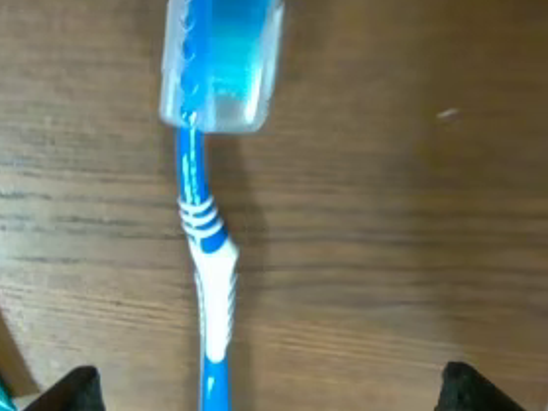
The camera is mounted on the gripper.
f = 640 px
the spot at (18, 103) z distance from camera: 15.9 cm.
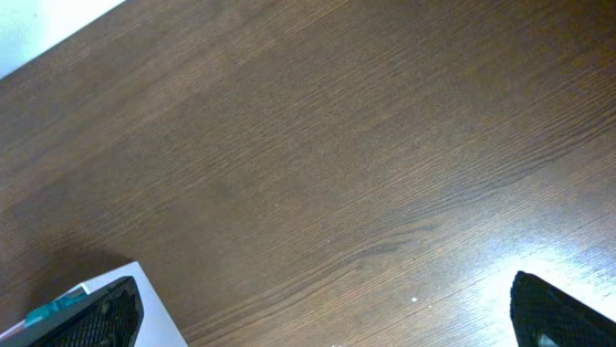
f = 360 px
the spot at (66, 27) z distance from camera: 43.3 cm.
